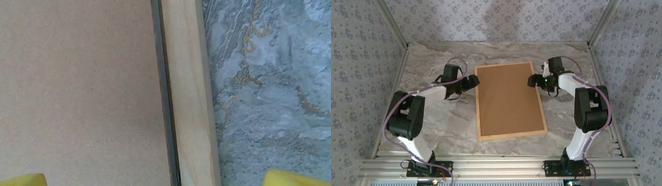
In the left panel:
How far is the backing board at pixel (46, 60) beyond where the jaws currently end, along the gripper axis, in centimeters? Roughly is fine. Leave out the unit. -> 7
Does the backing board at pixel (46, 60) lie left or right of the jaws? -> left
